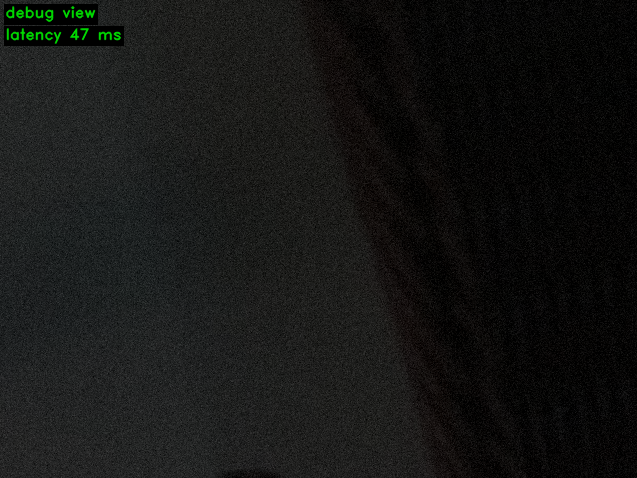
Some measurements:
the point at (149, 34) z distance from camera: 27.3 cm.
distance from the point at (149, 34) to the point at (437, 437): 11.2 cm.
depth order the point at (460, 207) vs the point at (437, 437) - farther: The point at (460, 207).
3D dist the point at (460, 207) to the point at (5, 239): 9.7 cm.
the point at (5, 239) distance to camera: 26.1 cm.
